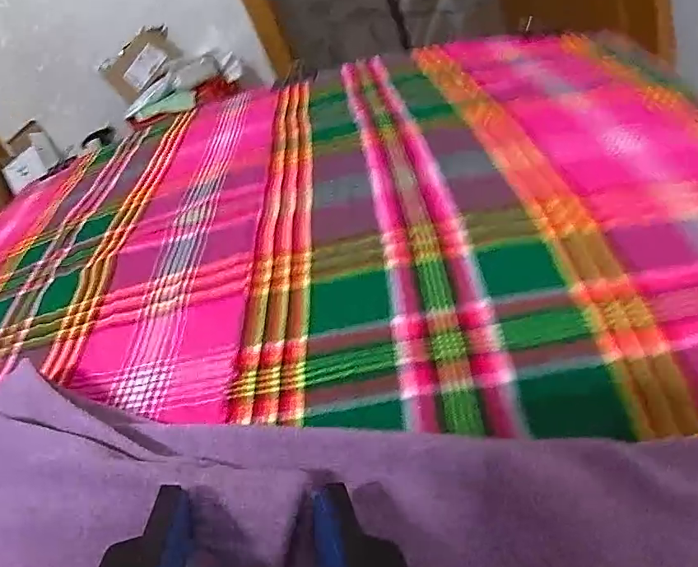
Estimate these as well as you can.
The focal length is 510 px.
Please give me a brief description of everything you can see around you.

A brightly coloured plaid cloth in pink, green, orange and purple covers a broad flat surface, with a plain purple fabric lying across the near side. At the far left there are cardboard boxes and a pile of packaging against a pale wall. Some brown wooden framing shows at the back, and the two dark gripper fingers are at the bottom.

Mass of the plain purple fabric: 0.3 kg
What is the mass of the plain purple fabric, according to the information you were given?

0.3 kg

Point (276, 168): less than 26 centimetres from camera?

No.

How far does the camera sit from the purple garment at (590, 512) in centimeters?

11 centimetres.

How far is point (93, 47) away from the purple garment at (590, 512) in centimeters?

164 centimetres.

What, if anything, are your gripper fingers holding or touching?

The fingers are at the plain purple fabric and seem to be touching it, with a fold of it between them.

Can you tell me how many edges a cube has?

A cube has 12 edges.

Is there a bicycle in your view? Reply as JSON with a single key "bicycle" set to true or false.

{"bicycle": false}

